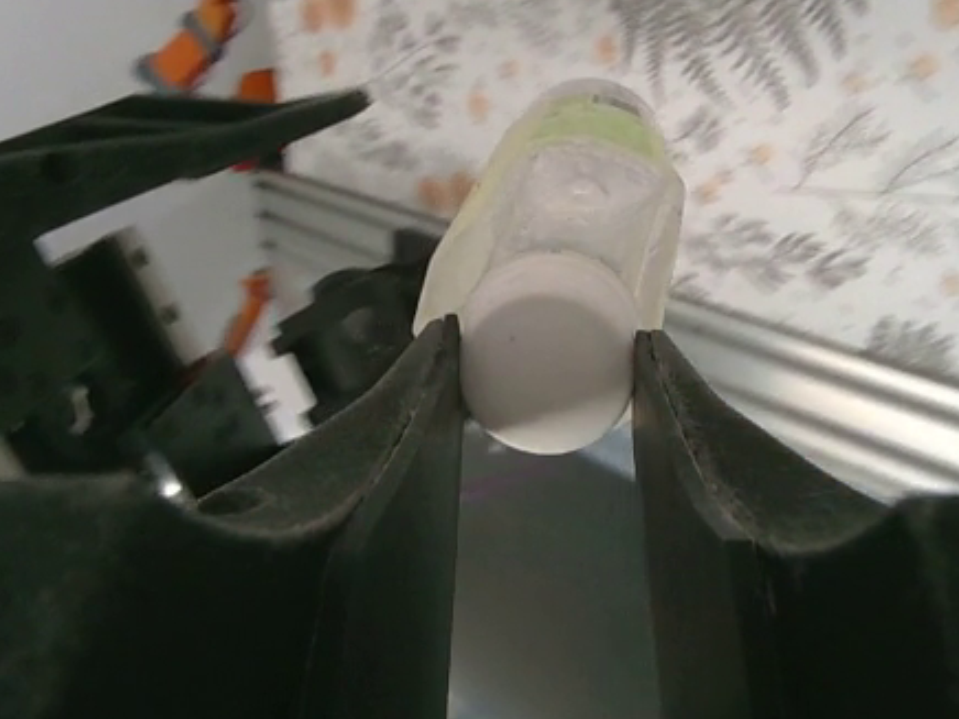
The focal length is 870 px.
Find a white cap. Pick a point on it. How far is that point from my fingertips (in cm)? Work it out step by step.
Where the fingertips would meet: pixel (552, 343), depth ≈ 14.9 cm
White cap: pixel (550, 317), depth ≈ 14.0 cm
Forward = object depth - fingertip depth = 14.0 - 14.9 = -0.9 cm
Right of the fingertips ≈ 0.0 cm
Down from the fingertips ≈ -0.5 cm
Distance = √(forward² + right² + down²) = √((-0.9)² + 0.0² + (-0.5)²) = 1.0 cm
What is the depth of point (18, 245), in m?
0.207
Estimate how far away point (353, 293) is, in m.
0.487
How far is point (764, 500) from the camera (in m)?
0.076
